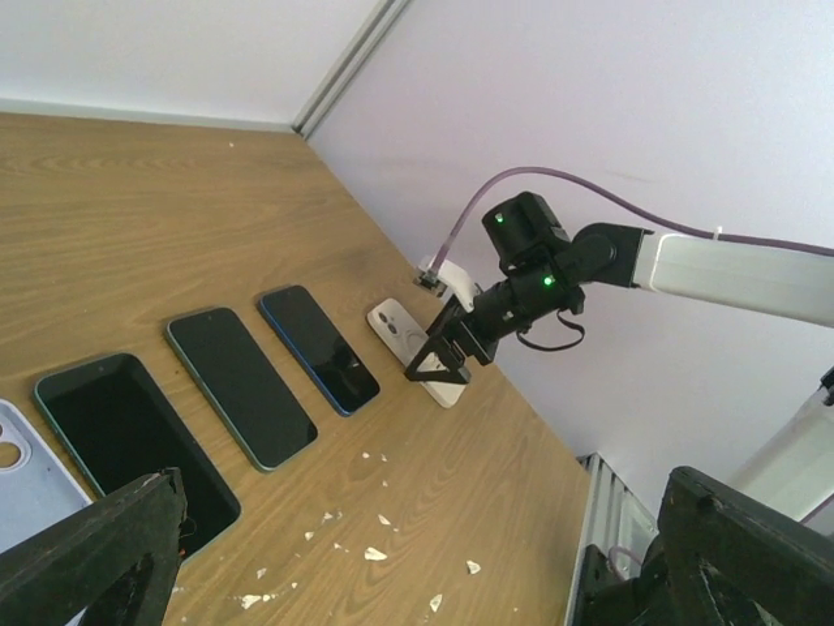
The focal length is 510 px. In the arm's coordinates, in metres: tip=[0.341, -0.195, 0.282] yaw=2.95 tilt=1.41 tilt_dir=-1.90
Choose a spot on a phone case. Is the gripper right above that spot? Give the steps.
Phone case: at (42, 494)
Spot straight below the gripper: below the picture
Offset right in the picture ≈ -0.056 m
Offset up in the picture ≈ 0.111 m
Picture right, in the arm's axes = (cos(yaw), sin(yaw)) = (cos(2.95), sin(2.95)) = (-0.982, 0.190)
Picture up, in the arm's axes = (-sin(yaw), cos(yaw)) = (-0.190, -0.982)
Move = offset right × picture right + offset up × picture up = -0.056 × (-0.982, 0.190) + 0.111 × (-0.190, -0.982) = (0.034, -0.120) m
Goal = tip + move = (0.341, -0.195) + (0.034, -0.120) = (0.375, -0.315) m
Distance to move = √(0.034² + (-0.120)²) = 0.125 m
Lined up (within 0.02 m)? 0.125 ≥ 0.02, so no
